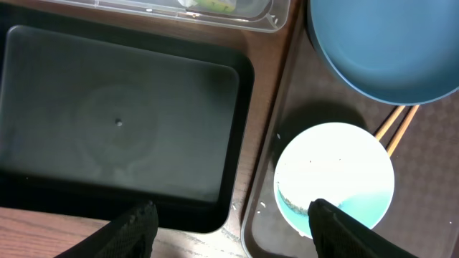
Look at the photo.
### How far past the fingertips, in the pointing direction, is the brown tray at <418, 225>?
0.146 metres along the approach axis.

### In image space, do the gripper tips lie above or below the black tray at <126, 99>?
The gripper tips appear below the black tray at <126, 99> in the image.

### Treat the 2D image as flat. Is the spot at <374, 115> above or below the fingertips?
The spot at <374, 115> appears above the fingertips in the 2D image.

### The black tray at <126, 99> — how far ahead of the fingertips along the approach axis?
0.178 metres from the fingertips.

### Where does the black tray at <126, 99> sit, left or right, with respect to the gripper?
Left!

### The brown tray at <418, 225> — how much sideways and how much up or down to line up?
Move 0.245 metres to the right and 0.173 metres down to align with the brown tray at <418, 225>.

